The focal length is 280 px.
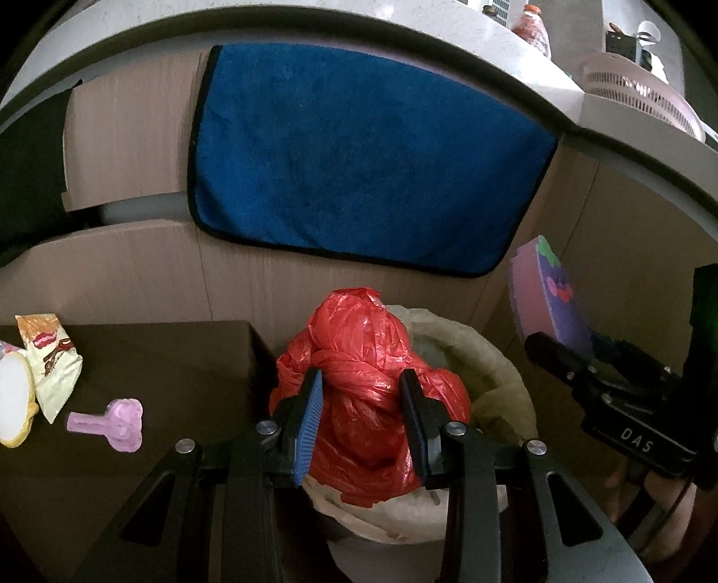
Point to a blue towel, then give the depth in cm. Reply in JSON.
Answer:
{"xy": [368, 157], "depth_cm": 20.7}

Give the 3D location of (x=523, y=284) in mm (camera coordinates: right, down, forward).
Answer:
(102, -11, 150)

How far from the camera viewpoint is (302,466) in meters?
0.068

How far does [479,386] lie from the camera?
273 mm

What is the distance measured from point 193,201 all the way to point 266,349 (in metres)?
0.194

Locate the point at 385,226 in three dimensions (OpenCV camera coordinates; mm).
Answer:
(24, -73, 256)

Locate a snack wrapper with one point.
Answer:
(50, 363)

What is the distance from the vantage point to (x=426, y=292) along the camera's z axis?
13.23 inches

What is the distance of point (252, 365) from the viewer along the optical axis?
0.247 meters

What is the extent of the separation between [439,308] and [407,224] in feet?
0.475

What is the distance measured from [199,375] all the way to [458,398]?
0.217m

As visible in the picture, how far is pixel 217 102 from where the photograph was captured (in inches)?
5.57

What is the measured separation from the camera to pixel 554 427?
280 millimetres

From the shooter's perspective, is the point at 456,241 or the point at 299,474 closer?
the point at 299,474

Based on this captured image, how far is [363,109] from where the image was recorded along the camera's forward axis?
180mm

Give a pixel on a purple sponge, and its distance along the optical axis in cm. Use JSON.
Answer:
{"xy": [545, 296], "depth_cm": 13.8}

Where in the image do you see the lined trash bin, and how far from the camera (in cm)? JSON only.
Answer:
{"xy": [494, 381], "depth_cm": 25.6}

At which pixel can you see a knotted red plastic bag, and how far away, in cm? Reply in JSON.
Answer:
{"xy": [364, 390], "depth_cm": 10.6}

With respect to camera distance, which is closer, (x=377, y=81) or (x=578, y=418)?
(x=377, y=81)

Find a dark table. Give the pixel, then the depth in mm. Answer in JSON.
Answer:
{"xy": [180, 359], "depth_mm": 222}

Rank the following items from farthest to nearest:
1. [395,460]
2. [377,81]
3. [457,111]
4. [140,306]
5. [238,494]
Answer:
[140,306] > [457,111] > [377,81] > [395,460] > [238,494]

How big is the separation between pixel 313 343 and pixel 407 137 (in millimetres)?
188

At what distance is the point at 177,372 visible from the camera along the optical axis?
210 mm
